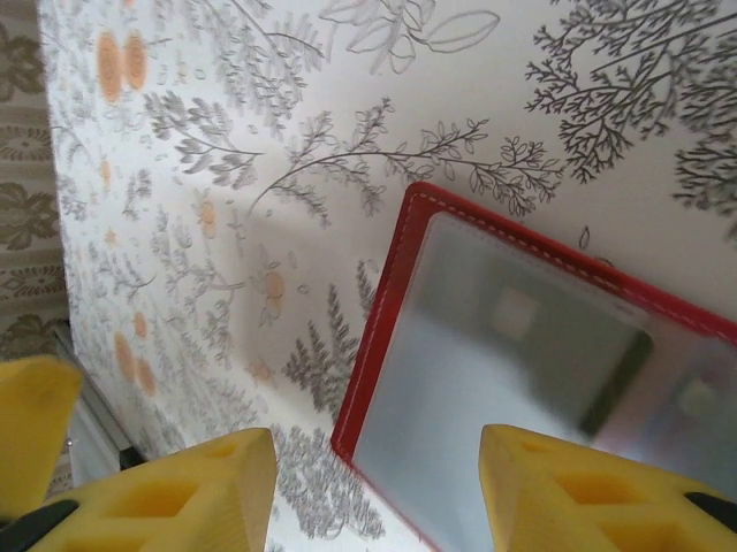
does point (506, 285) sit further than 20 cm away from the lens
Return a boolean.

false

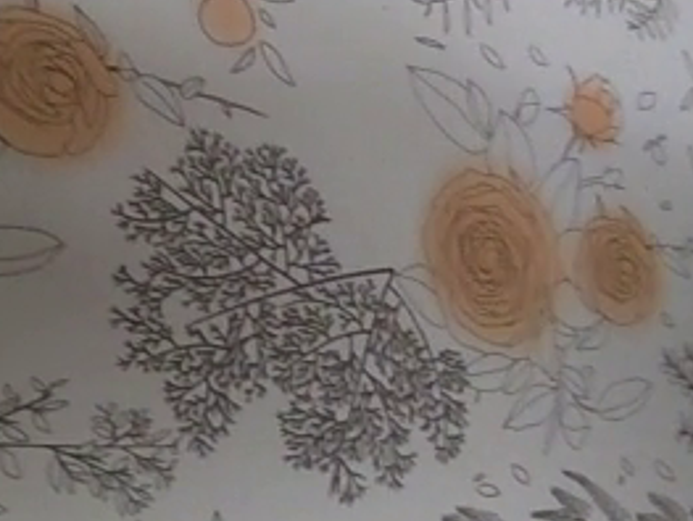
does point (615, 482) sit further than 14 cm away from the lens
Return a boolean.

true

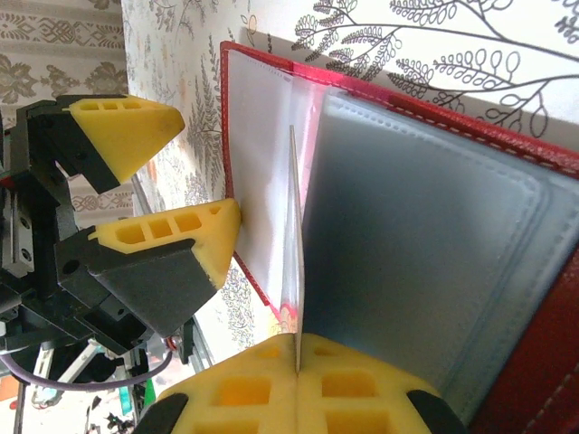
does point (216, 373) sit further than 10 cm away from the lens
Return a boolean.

false

